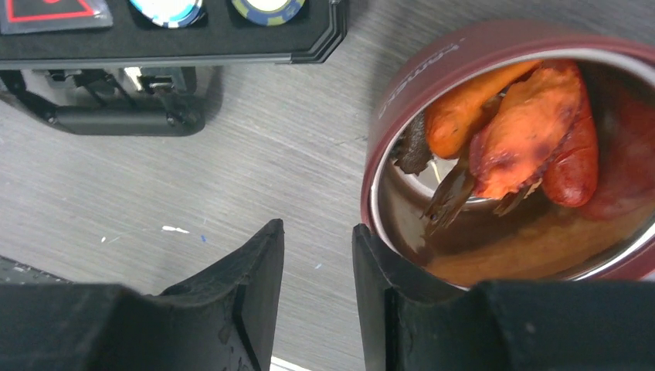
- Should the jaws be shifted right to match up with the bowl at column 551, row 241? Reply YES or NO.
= YES
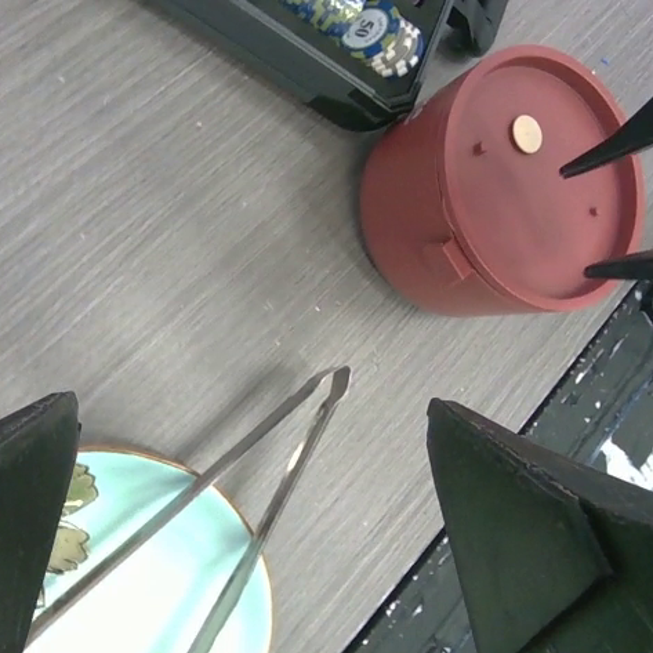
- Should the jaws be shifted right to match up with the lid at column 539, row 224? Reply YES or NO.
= YES
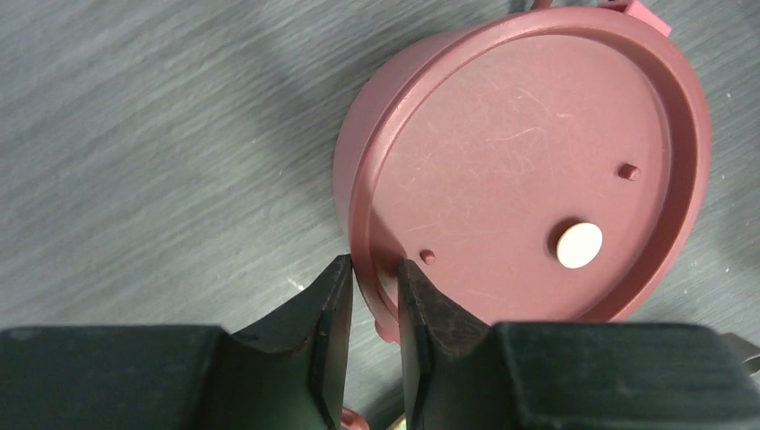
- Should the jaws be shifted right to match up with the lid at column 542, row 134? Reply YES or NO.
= YES
